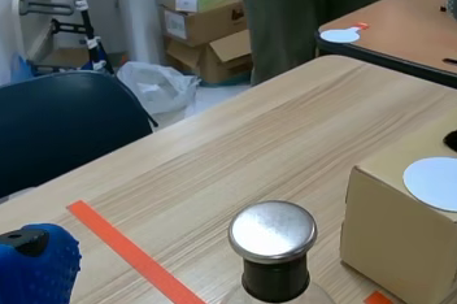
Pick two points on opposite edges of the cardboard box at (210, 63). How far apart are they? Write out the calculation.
Real size ~ 18.0 cm
Edges: (207, 43), (213, 83)
Size in the image = sqrt((213 - 207)**2 + (83 - 43)**2) = 40 px
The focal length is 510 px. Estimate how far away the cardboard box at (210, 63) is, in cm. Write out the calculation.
Distance from the camera = focal length * real size / size in the image = 510 * 18.0 / 40 = 229.5 cm
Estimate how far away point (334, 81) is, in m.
0.78
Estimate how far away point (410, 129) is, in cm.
65.5
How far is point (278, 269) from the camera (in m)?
0.28
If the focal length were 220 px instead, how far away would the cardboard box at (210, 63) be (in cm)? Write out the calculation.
Distance from the camera = focal length * real size / size in the image = 220 * 18.0 / 40 = 99.0 cm
